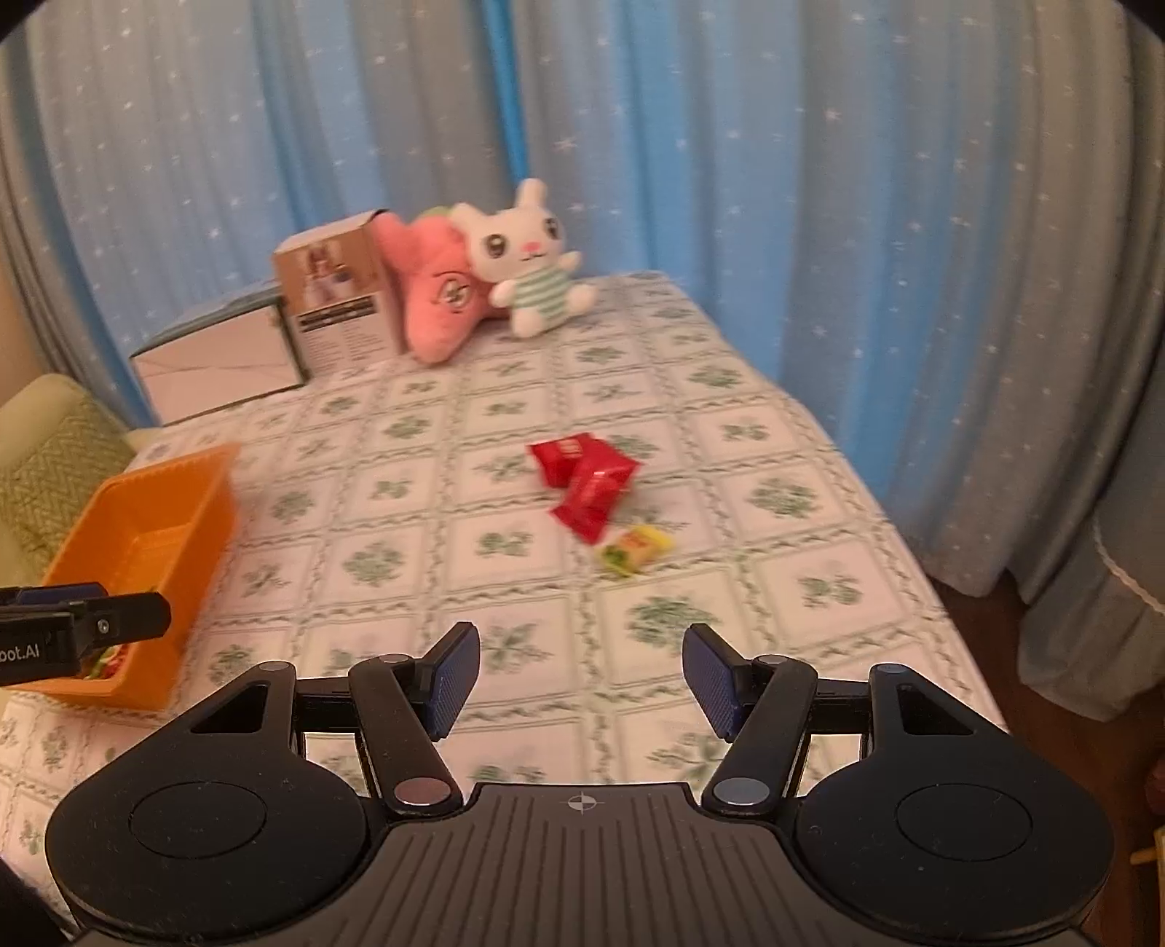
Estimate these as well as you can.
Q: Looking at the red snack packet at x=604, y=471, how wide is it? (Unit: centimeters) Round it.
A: Just about 3 cm.
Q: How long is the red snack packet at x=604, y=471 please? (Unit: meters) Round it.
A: Probably 0.06 m.
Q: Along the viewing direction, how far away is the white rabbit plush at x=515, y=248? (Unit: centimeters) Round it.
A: Looks like 57 cm.
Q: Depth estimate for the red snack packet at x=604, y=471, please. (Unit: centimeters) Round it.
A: I'd estimate 36 cm.
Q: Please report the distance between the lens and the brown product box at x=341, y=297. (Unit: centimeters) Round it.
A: Maybe 60 cm.
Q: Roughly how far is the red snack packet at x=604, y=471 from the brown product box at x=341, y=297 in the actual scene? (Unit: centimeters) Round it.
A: 46 cm
